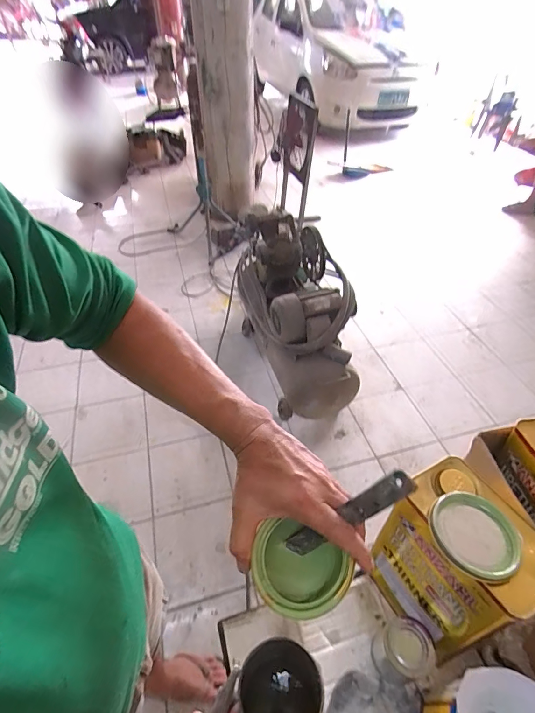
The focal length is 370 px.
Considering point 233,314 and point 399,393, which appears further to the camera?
point 233,314

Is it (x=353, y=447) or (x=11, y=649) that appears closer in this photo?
(x=11, y=649)

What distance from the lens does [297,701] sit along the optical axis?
15.80 inches

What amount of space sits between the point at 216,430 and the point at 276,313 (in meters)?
1.042

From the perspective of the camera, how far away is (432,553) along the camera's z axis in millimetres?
443

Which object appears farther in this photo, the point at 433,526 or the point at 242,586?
the point at 242,586

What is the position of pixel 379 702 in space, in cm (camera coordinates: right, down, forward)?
(15.0, 46.6, 50.2)

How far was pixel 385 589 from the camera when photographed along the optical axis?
58.8 cm

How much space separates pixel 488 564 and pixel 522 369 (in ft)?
6.168

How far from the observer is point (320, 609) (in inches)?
13.99

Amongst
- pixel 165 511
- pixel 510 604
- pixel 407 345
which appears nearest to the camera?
pixel 510 604

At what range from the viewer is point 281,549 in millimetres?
416

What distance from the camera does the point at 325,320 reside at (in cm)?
134.7

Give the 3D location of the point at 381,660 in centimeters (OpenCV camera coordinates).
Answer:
(15.7, 41.7, 51.3)

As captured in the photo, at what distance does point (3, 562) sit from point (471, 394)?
192.7cm

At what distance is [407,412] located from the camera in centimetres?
175.7

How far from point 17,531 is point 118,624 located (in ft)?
0.446

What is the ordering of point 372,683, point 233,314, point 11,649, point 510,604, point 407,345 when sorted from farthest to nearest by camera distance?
point 233,314 > point 407,345 > point 372,683 > point 510,604 > point 11,649

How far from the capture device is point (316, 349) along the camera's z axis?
1.373m

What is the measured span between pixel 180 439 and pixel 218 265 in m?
1.558

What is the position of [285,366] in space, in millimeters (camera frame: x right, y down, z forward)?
(71, 40, 1481)

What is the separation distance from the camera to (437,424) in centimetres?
175.9

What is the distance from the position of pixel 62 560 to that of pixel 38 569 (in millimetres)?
22
